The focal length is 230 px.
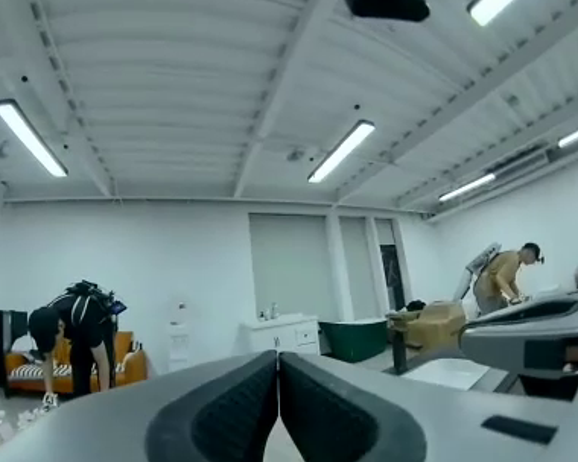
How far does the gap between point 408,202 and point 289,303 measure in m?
3.142

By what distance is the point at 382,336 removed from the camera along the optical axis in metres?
3.140

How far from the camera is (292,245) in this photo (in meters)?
3.860

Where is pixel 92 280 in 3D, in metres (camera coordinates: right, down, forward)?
(-2.618, 0.636, 2.422)

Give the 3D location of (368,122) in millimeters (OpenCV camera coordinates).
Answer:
(726, -987, 1949)

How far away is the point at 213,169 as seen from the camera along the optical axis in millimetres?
2945

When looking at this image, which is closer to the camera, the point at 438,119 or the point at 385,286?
the point at 438,119

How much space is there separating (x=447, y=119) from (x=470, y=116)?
1.630 ft

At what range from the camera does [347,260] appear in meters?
4.218

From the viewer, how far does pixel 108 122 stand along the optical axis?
1.767 meters

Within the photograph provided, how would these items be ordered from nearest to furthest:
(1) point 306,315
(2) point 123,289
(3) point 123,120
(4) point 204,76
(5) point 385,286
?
1. (4) point 204,76
2. (3) point 123,120
3. (2) point 123,289
4. (1) point 306,315
5. (5) point 385,286

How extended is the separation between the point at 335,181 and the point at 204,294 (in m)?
2.686

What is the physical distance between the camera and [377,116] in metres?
2.298

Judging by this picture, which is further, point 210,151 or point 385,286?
point 385,286

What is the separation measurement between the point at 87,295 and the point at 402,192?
4.978m

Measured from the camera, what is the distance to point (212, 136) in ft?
7.610

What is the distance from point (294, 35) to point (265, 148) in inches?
53.47

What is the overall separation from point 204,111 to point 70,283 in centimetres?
279.8

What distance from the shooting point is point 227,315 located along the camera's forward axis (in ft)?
9.870

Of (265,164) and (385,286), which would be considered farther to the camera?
(385,286)

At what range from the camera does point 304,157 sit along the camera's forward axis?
9.663 ft

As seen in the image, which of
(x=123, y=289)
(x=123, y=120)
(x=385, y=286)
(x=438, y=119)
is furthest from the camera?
(x=385, y=286)

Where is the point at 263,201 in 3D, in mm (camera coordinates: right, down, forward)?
(-415, -499, 3808)
